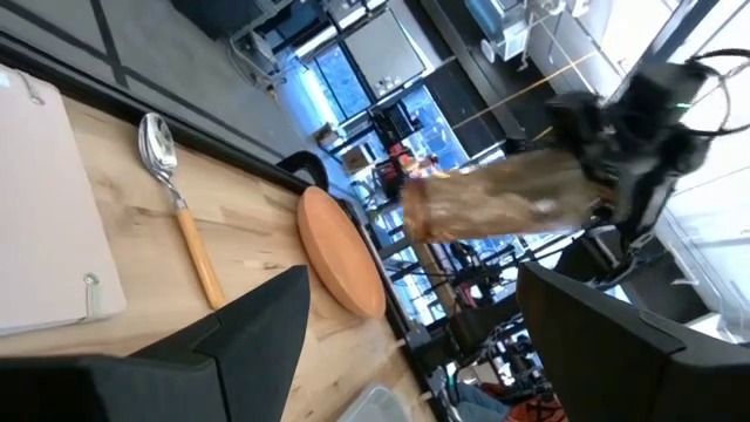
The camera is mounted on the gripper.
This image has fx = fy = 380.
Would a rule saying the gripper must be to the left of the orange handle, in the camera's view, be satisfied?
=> No
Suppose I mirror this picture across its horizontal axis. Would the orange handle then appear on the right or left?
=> Left
